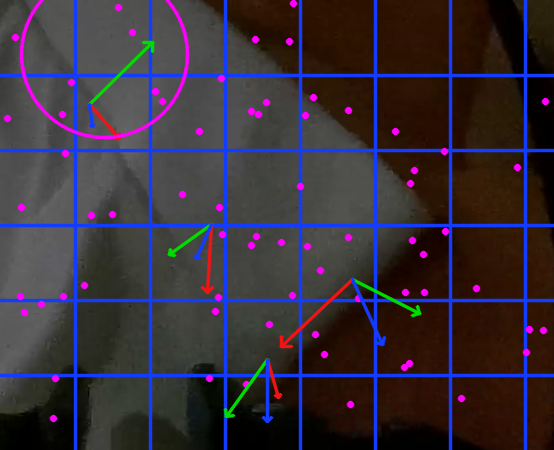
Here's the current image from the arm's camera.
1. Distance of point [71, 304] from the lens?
7.4 in.
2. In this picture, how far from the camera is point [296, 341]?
6.6 in.
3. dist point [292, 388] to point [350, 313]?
1.0 in.
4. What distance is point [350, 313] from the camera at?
6.7 in.
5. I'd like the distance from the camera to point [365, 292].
6.6 in.
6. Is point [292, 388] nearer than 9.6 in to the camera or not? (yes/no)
Yes.
